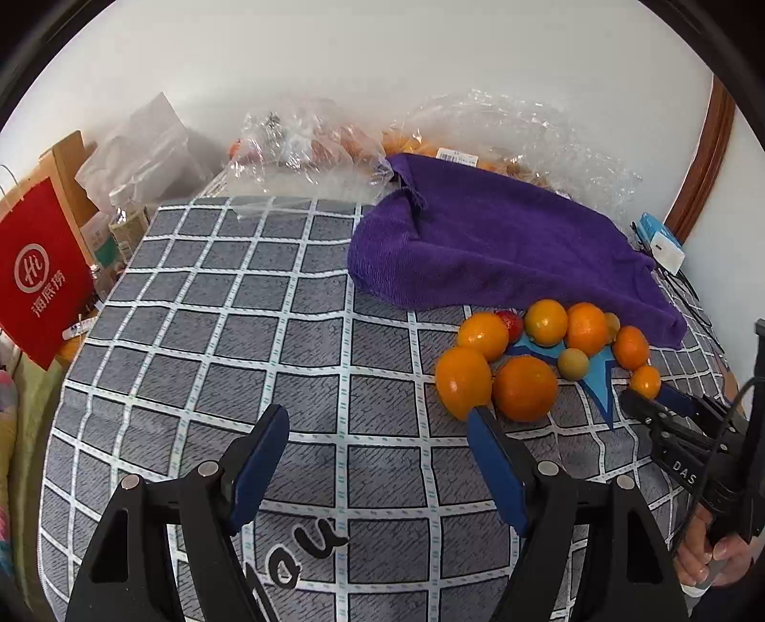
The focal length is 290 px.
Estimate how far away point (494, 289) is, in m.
0.197
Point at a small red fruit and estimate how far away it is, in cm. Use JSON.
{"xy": [514, 322], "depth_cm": 18.1}
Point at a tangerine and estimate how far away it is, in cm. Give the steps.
Pixel: (463, 372)
Edge pixels: (439, 397), (487, 362)
Size in pixels = sqrt((487 - 439)^2 + (397 - 362)^2) = 59 px
Real size: about 3.2 cm
Distance = focal length * real size / size in pixels = 290 * 3.2 / 59 = 15.7 cm
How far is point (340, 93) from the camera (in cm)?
35.8
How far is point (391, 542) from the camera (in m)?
0.107
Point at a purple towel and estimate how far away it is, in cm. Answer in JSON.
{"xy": [463, 234], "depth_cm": 25.9}
